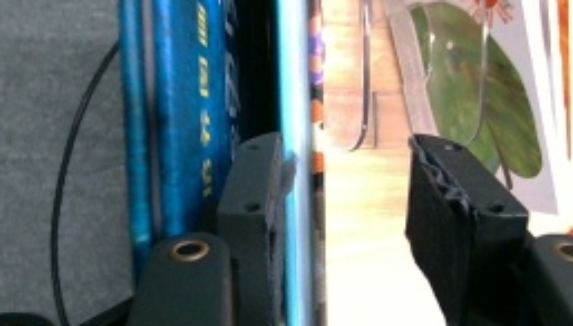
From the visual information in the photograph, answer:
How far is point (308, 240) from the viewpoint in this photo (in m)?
0.113

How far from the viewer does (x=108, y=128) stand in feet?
3.051

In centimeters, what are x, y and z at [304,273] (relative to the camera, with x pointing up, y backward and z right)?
(-2.6, -11.3, 0.4)

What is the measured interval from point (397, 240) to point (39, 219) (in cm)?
72.9

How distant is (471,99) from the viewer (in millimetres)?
338

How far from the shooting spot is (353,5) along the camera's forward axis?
1.278 feet

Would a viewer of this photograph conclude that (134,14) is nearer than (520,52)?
Yes

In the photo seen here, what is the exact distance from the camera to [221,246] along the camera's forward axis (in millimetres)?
74

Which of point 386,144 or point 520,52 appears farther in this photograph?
point 386,144

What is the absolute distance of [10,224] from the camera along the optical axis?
34.56 inches

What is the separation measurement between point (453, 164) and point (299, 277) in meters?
0.044

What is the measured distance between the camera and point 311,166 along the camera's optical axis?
0.113 m

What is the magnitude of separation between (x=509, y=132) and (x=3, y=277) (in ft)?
2.929

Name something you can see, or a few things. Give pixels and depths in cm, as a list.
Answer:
- blue book [175, 68]: 8.6 cm

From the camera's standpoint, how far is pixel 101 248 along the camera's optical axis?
0.934 meters

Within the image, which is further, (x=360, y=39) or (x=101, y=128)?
(x=101, y=128)

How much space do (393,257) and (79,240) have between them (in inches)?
27.62

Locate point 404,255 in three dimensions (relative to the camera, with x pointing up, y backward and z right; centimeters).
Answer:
(-8.1, -41.7, 10.3)
